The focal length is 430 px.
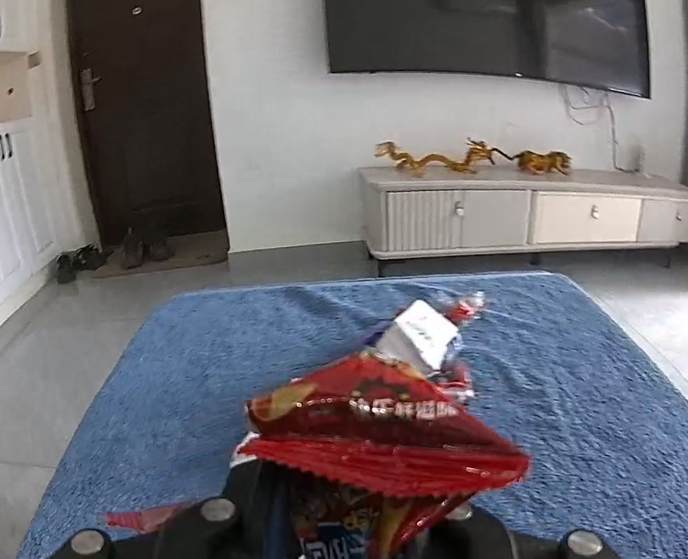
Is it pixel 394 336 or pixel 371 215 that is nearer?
pixel 394 336

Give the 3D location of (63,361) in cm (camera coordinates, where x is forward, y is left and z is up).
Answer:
(132.3, 102.7, -28.0)

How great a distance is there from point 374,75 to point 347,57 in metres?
0.138

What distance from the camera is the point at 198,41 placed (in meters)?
1.980

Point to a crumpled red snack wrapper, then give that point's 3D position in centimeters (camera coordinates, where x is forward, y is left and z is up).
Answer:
(378,439), at (8.2, -0.7, -3.2)

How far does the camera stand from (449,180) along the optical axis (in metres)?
1.531

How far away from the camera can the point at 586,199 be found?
1.579 m

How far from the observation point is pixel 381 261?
1672 millimetres

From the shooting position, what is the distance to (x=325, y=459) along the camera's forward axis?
78mm

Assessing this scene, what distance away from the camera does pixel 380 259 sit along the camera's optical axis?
1621 millimetres

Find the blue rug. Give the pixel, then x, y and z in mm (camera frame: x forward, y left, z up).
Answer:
(590, 404), at (343, -230, -111)

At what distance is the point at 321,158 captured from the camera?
171.3 cm

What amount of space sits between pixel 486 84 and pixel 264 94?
2.986 feet

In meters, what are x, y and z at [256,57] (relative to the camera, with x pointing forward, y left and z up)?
(1.545, 0.343, 0.892)

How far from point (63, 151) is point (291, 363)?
2.283 metres

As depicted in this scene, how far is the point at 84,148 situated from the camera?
2.149 m

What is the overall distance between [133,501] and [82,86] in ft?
8.473

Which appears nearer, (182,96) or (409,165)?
(409,165)

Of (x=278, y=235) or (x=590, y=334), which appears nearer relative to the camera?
(x=590, y=334)
